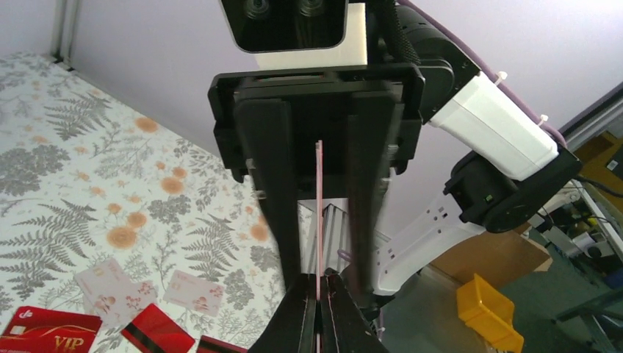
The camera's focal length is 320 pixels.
**Question:** Would the spot at pixel column 547, row 110 be farther from the viewpoint than the spot at pixel column 178, row 244? Format: JSON
**Answer:** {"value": true}

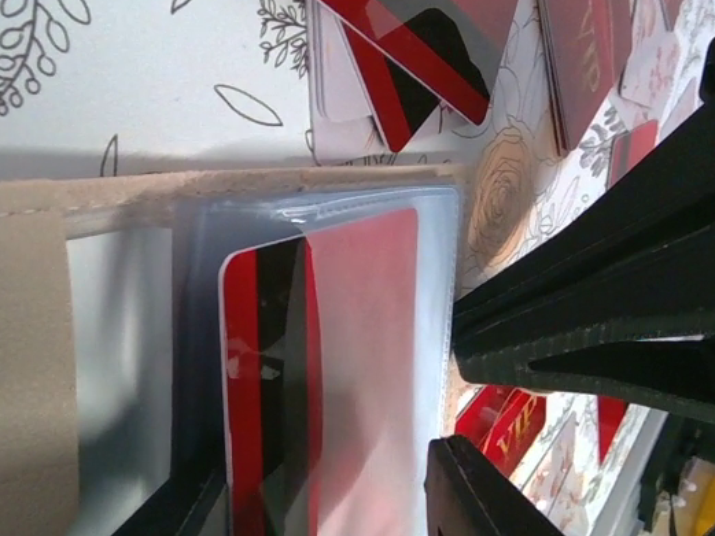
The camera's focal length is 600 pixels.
**Question:** Would the spot at pixel column 714, row 14 be farther from the viewpoint than the spot at pixel column 271, row 135? Format: JSON
**Answer:** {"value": true}

